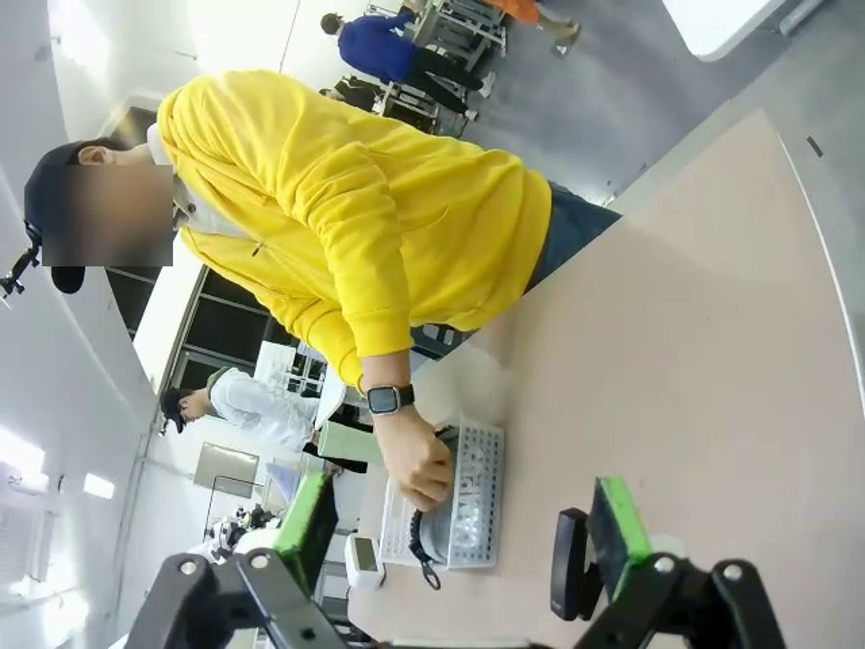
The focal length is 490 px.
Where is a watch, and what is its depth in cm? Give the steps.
Location: (385, 399)
Opposite edges: (368, 401), (414, 399)
Apparent size = √((414 − 368)² + (401 − 399)²) = 46 px
Actual size ≈ 6.0 cm
Depth = focal length × actual size / apparent size = 490 × 6.0 / 46 = 63.9 cm
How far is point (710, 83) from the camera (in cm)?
152.2
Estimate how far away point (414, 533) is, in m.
0.615
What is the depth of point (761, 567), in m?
0.266
